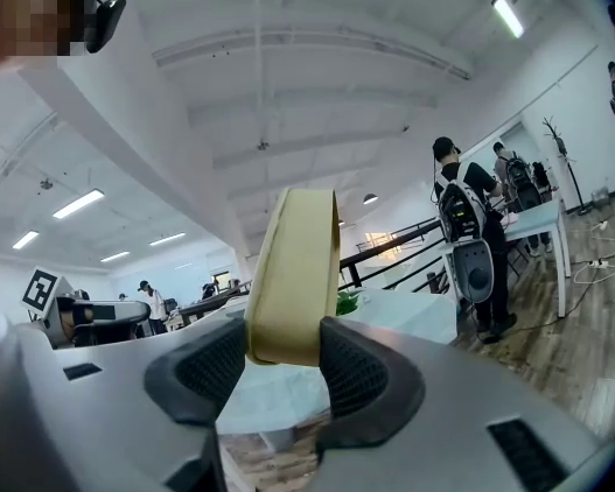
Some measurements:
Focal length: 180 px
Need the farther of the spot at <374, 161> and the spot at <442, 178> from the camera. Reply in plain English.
That's the spot at <374, 161>.
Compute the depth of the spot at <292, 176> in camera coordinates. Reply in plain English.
Roughly 5.20m from the viewpoint.
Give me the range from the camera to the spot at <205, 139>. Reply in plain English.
About 2.54m.
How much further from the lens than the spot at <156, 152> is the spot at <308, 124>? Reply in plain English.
Close to 2.14m.
